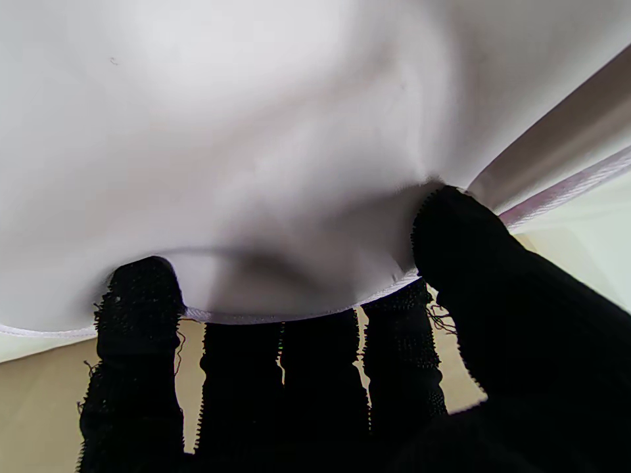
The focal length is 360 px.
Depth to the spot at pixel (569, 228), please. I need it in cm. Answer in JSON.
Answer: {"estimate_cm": 36.3}
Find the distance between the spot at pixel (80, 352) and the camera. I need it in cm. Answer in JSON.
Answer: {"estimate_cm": 27.9}
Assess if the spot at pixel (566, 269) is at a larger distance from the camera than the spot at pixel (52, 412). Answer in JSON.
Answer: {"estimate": true}
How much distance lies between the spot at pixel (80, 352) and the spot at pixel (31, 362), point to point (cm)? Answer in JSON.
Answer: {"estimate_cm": 3.6}
